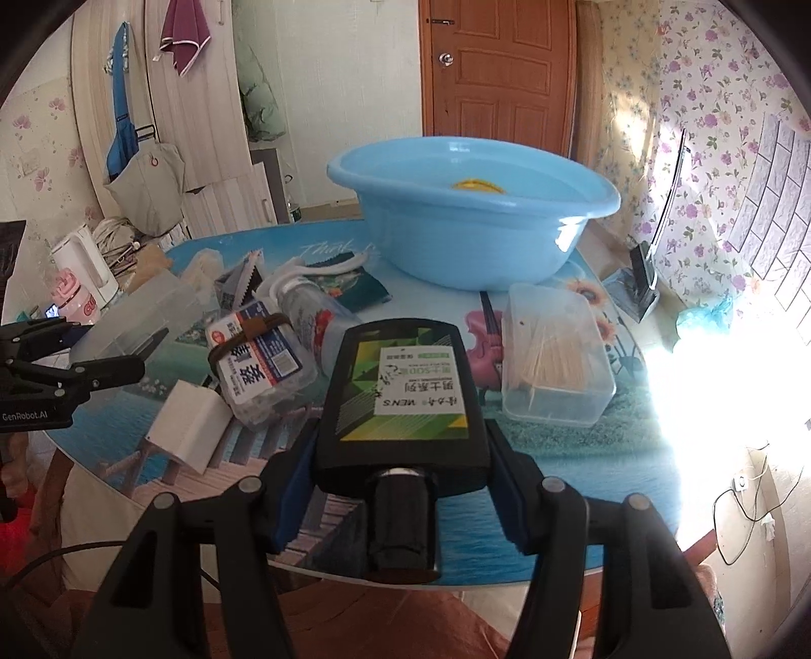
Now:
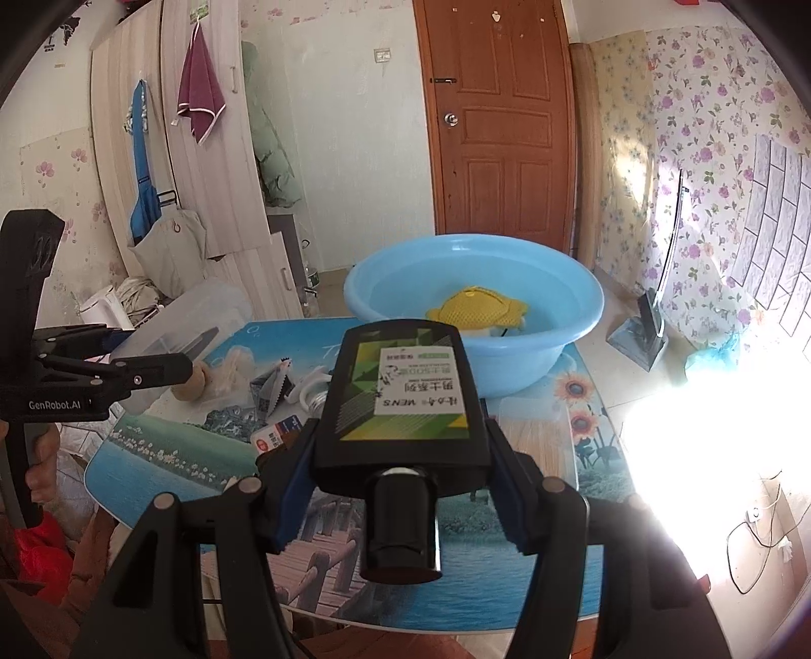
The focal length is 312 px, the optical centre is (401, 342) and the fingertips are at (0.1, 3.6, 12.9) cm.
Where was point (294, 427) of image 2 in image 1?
[257, 313]
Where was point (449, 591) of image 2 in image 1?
[457, 527]
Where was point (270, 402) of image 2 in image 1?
[236, 297]
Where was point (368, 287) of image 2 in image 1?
[356, 169]
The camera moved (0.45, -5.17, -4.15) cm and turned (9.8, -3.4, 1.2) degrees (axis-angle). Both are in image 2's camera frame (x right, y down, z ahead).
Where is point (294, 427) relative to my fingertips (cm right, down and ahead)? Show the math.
In image 1: (257, 313)
Lens distortion: too large to triangulate
Depth by eye ~ 23.1 cm
Right of the camera ~ -8.5 cm
Down from the camera ~ 6.7 cm
Offset = (right, down, depth) - fingertips = (-8.5, 6.7, 23.1) - (0.1, 3.6, 12.9) = (-8.6, 3.1, 10.2) cm
Between the fingers? no
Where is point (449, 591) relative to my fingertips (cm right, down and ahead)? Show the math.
In image 1: (457, 527)
Lens distortion: too large to triangulate
Depth by eye ~ 14.4 cm
Right of the camera ~ 3.0 cm
Down from the camera ~ 15.3 cm
Offset = (right, down, depth) - fingertips = (3.0, 15.3, 14.4) - (0.1, 3.6, 12.9) = (2.9, 11.7, 1.5) cm
Between the fingers? no
